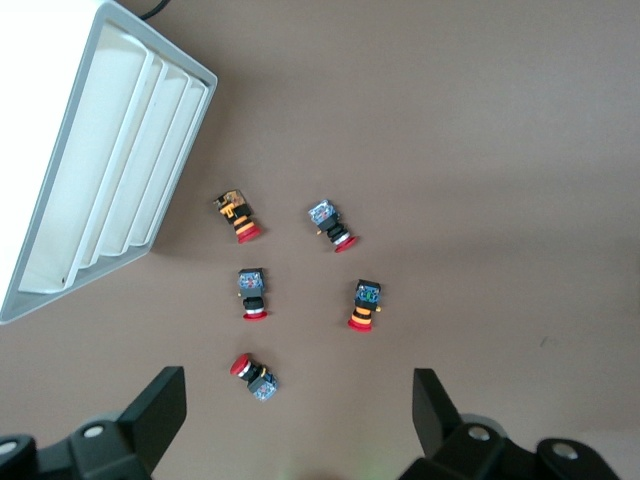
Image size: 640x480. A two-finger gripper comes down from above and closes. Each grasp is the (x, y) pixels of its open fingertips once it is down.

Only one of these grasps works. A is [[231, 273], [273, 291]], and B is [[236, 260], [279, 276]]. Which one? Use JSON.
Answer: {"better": "A", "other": "slips"}

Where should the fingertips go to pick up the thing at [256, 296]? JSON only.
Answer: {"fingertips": [[237, 293], [270, 292]]}

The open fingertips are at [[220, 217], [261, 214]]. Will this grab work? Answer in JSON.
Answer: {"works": true}

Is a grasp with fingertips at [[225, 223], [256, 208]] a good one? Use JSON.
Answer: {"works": true}

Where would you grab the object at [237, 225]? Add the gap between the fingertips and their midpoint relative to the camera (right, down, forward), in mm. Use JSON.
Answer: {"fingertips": [[226, 223], [255, 205]], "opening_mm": 53, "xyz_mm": [-124, -45, 587]}

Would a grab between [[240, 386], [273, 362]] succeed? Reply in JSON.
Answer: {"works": true}

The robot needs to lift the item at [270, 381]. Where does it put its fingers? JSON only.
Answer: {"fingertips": [[244, 384], [267, 364]]}

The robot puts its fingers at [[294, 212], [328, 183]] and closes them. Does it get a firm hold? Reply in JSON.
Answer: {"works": false, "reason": "slips"}

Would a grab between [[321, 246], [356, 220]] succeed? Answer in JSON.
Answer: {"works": true}

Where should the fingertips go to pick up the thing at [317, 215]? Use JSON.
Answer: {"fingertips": [[318, 235], [346, 215]]}

